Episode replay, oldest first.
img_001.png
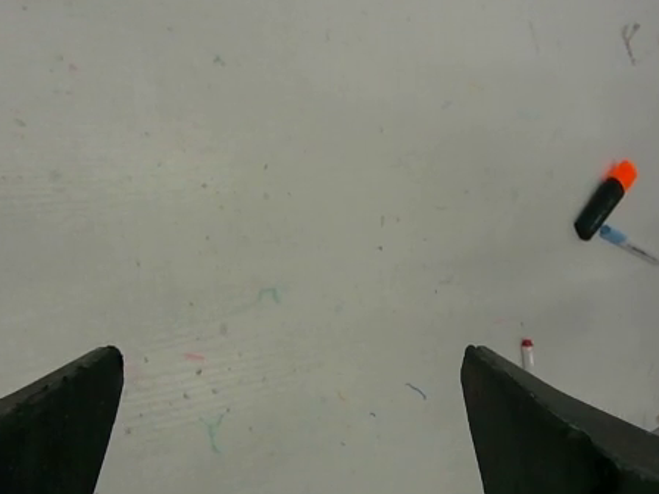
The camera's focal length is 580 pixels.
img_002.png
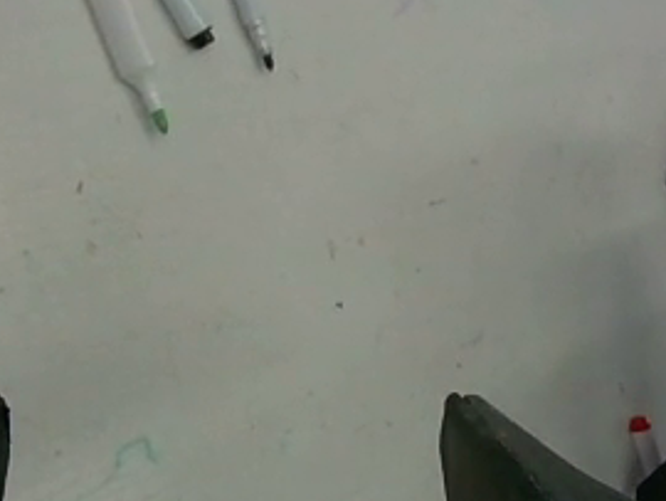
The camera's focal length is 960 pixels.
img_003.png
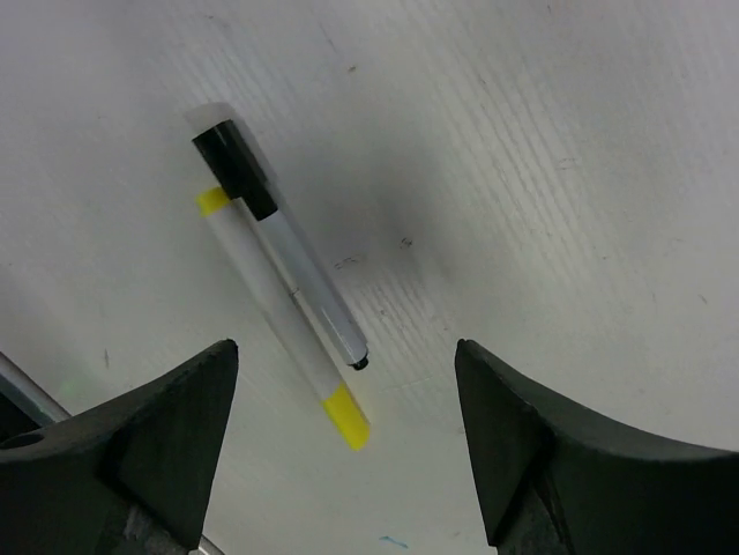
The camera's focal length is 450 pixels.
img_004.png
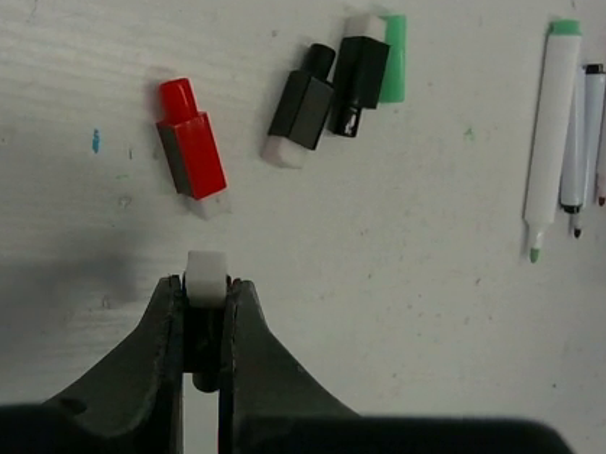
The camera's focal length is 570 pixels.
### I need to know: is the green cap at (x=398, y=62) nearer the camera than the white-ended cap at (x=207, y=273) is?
nope

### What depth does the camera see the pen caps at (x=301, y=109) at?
176 mm

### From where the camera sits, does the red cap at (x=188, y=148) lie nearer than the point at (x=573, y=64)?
yep

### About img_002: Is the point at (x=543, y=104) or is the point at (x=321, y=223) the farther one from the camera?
the point at (x=543, y=104)

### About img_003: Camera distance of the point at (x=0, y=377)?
188 mm

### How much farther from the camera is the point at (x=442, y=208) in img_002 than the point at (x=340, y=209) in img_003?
233 mm

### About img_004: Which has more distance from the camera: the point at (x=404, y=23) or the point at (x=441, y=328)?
the point at (x=441, y=328)

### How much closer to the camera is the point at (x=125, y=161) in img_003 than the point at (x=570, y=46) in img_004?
100 mm

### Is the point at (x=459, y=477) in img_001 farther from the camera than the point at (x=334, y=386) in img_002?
yep

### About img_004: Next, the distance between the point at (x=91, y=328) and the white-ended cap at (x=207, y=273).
56 mm

